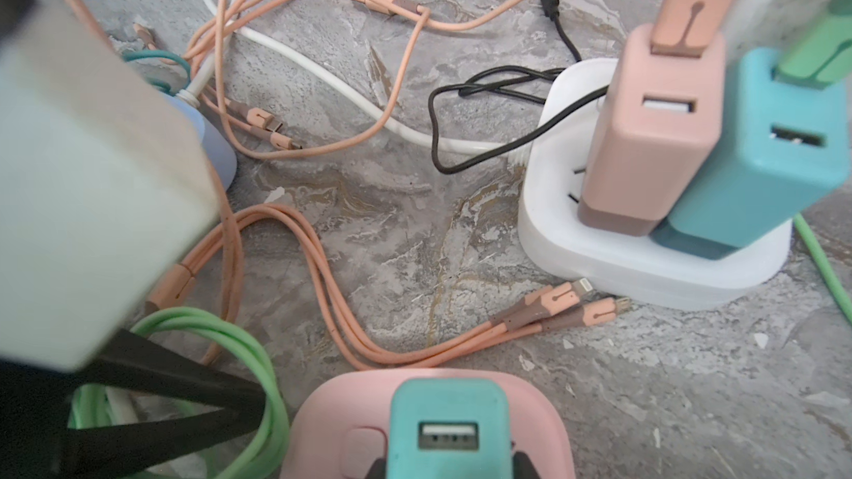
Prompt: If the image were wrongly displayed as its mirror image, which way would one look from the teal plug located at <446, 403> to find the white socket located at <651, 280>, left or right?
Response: left

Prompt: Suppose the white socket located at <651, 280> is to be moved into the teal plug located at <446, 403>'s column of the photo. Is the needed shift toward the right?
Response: no

